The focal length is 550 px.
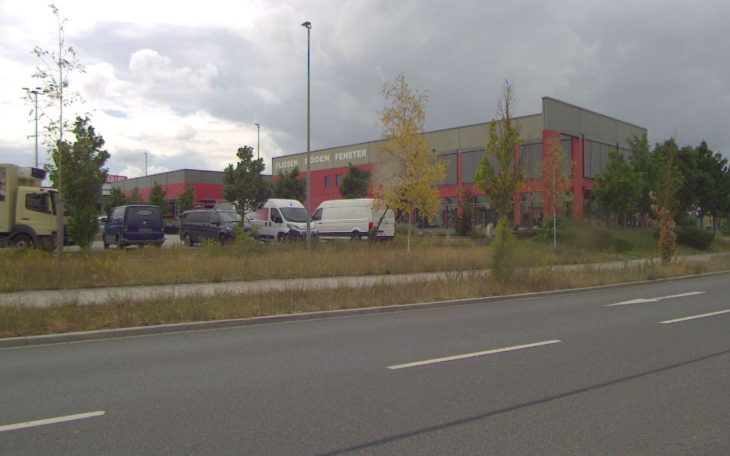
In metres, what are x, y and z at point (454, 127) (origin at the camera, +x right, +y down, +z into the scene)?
(9.56, -10.40, 60.00)

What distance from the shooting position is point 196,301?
10.5 metres

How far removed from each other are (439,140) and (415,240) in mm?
33344

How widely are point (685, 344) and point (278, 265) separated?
1137 cm

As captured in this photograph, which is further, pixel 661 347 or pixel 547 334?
pixel 547 334

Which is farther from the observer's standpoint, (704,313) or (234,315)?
(704,313)

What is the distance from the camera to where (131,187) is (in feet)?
236

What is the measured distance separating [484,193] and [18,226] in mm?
17539

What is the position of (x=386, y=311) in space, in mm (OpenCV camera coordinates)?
(377, 1485, 10252)

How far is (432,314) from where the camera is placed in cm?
1003

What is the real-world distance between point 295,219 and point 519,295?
53.2 ft

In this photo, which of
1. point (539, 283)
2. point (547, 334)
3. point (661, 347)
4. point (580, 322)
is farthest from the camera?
point (539, 283)

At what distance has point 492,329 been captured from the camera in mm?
8523

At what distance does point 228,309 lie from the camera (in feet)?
31.6

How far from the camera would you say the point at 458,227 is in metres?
39.1

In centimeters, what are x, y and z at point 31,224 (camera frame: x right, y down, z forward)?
(-1272, -11, 2009)

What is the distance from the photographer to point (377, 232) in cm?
3020

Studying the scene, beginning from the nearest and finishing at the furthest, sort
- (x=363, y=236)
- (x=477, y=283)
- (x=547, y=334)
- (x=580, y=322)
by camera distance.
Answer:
(x=547, y=334) < (x=580, y=322) < (x=477, y=283) < (x=363, y=236)

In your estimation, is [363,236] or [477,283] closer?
[477,283]

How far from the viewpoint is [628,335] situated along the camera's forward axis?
7.98 meters

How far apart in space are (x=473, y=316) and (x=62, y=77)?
11966 millimetres

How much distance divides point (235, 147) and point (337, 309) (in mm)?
15540

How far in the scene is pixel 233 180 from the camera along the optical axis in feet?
76.8
